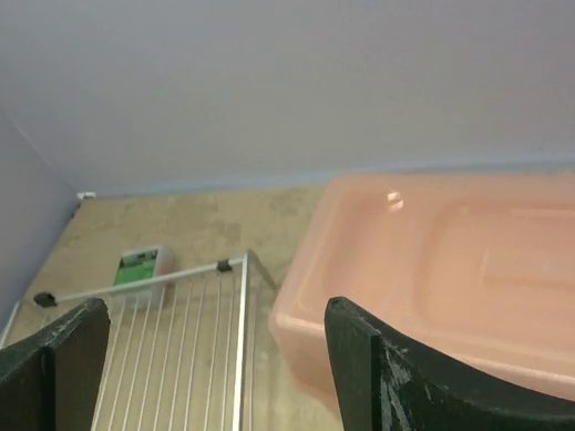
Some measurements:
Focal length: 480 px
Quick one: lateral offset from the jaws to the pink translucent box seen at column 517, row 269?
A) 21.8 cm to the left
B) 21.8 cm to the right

B

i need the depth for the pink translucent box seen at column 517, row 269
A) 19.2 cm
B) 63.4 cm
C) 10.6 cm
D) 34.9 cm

D

